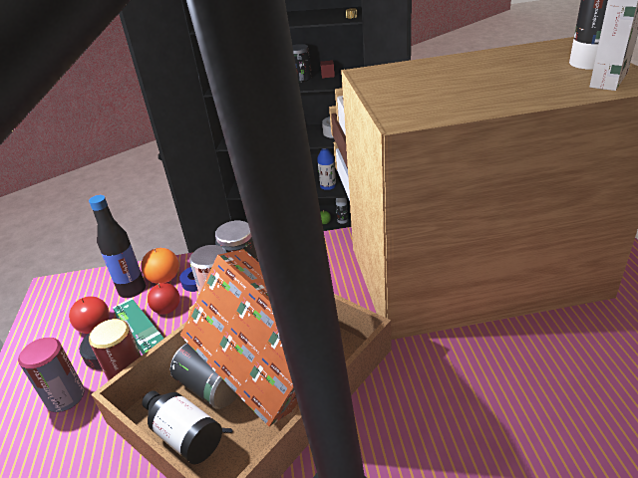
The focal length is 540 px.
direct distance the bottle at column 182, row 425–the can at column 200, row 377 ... 0.090 m
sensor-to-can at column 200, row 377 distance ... 0.864 m
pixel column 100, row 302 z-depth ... 1.055 m
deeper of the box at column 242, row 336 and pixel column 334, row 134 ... pixel column 334, row 134
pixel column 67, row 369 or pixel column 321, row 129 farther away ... pixel column 321, row 129
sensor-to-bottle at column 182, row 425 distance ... 0.791 m
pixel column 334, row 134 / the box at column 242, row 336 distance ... 0.638 m
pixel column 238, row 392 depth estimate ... 0.824 m
